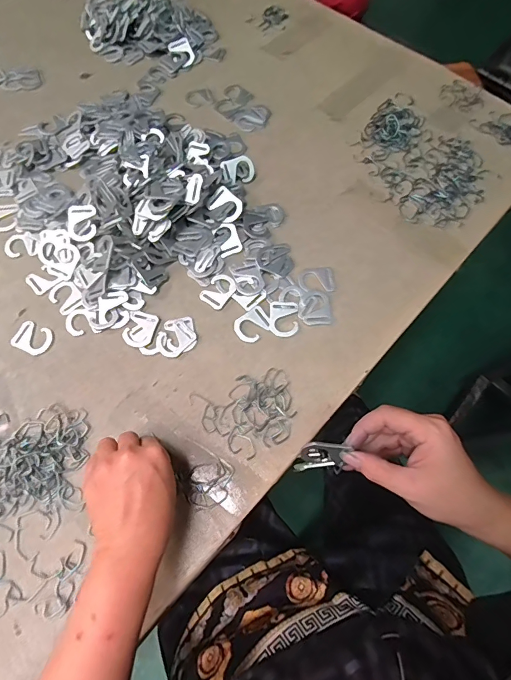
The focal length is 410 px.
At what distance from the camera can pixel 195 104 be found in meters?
0.632

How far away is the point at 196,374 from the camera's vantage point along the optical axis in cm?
46.8

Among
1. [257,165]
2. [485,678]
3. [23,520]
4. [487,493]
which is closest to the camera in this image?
[485,678]

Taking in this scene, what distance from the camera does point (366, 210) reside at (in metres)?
0.558

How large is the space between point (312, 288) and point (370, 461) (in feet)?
0.785

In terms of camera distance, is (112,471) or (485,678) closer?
(485,678)

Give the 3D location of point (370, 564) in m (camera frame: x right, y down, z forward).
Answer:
(0.138, 0.270, 0.503)

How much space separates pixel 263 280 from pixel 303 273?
0.176 ft

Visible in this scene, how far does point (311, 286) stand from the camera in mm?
510

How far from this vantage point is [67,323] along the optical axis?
49.1 cm

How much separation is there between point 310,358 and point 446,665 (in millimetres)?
288

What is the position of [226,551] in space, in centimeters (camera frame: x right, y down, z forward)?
(-3.7, 26.9, 53.0)

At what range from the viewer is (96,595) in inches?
12.10

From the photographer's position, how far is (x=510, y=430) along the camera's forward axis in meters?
1.253

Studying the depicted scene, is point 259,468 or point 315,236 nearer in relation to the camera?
point 259,468

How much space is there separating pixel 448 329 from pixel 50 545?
121.6cm

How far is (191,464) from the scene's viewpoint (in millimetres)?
434

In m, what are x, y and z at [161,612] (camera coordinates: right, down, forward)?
(-0.087, 0.254, 0.388)

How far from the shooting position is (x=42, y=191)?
562mm

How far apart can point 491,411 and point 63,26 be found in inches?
55.97

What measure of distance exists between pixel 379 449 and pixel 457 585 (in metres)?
0.236

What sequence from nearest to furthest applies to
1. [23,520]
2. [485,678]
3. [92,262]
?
1. [485,678]
2. [23,520]
3. [92,262]

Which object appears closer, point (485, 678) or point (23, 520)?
point (485, 678)
